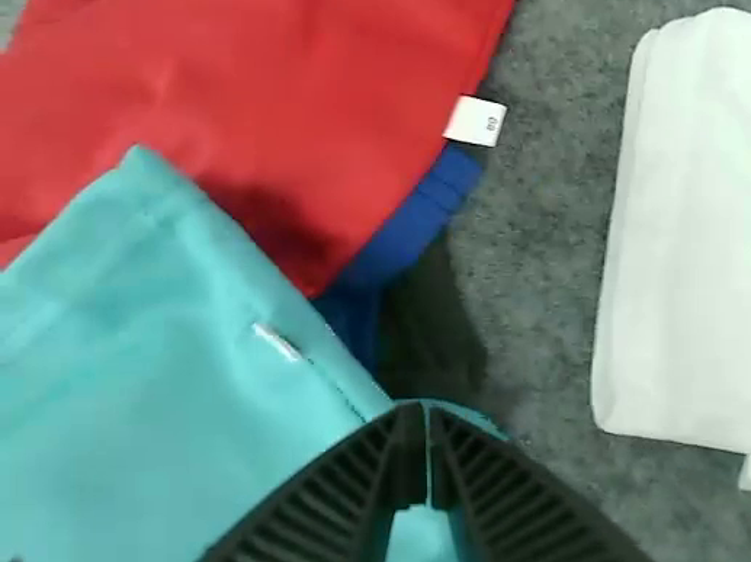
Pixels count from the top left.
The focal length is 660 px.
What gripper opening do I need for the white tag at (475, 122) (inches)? 0.6 in
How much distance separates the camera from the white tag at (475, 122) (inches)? 7.8 in
